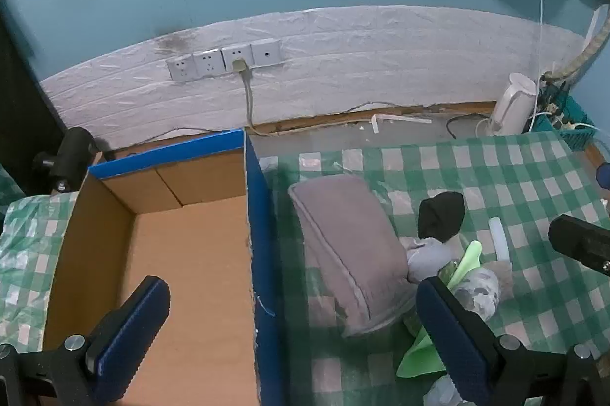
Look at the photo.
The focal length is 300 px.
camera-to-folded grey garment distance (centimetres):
29.4
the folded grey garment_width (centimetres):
9.0
